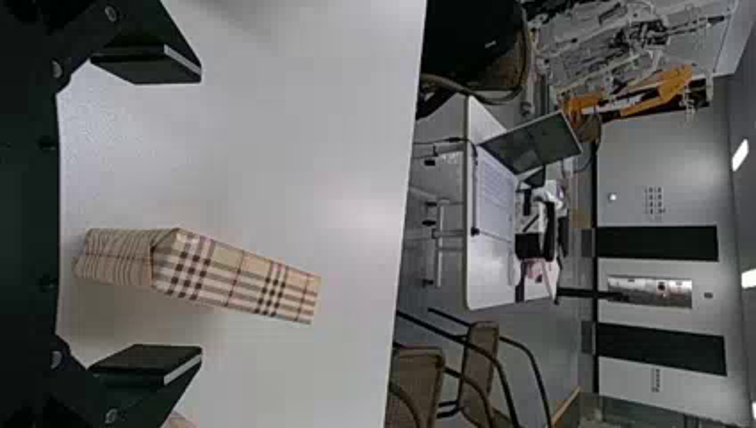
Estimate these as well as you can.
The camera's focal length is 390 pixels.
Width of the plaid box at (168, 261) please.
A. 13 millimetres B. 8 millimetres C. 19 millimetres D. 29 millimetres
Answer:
D
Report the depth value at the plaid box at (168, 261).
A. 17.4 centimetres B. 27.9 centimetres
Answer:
A
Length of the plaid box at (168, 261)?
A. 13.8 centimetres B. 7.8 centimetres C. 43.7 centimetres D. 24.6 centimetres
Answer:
A
